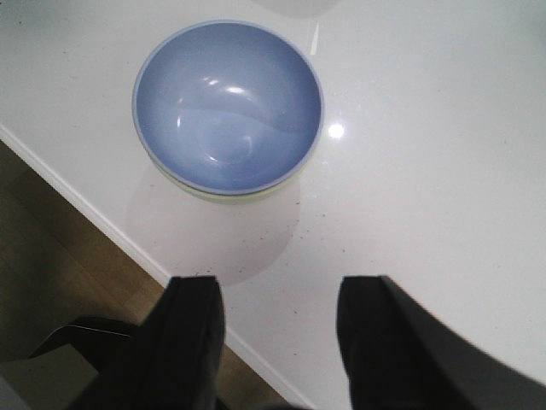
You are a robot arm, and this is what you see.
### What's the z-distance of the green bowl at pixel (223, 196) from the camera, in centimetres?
28.6 cm

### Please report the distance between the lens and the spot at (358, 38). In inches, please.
16.5 in

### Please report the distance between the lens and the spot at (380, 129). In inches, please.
14.9 in

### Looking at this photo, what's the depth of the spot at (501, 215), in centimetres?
34.8 cm

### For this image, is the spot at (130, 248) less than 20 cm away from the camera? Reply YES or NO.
NO

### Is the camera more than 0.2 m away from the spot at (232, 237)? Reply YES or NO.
YES

